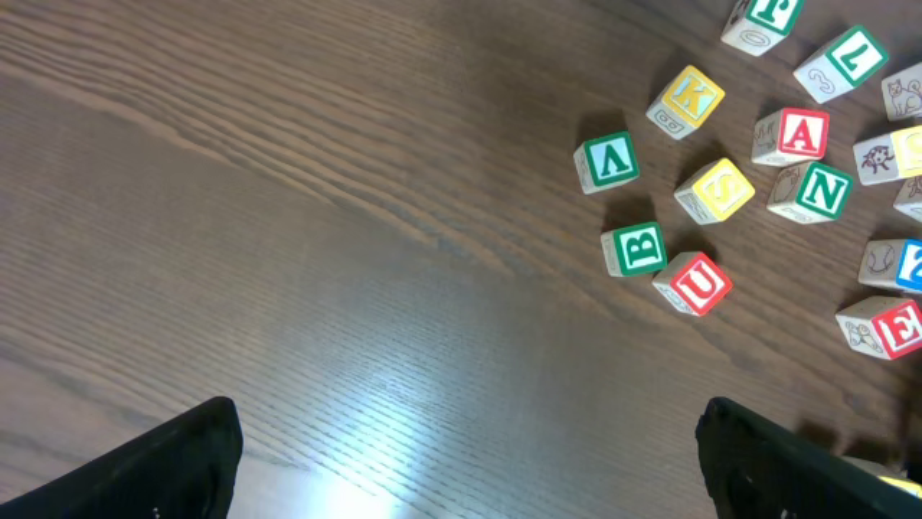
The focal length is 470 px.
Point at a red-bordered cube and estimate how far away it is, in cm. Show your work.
Pixel: (693, 283)
Endpoints: (671, 262), (714, 304)
Size in pixels = √((714 − 671)² + (304 − 262)²) = 60 px
True size ≈ 3.7 cm
Depth = focal length × true size ÷ size in pixels = 470 × 3.7 ÷ 60 = 29.0 cm
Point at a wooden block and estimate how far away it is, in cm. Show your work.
Pixel: (683, 107)
Endpoints: (667, 88), (705, 120)
Size in pixels = √((705 − 667)² + (120 − 88)²) = 50 px
True size ≈ 3.2 cm
Depth = focal length × true size ÷ size in pixels = 470 × 3.2 ÷ 50 = 30.1 cm
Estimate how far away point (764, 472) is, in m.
0.072
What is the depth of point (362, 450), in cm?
33.0
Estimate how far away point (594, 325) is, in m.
0.326
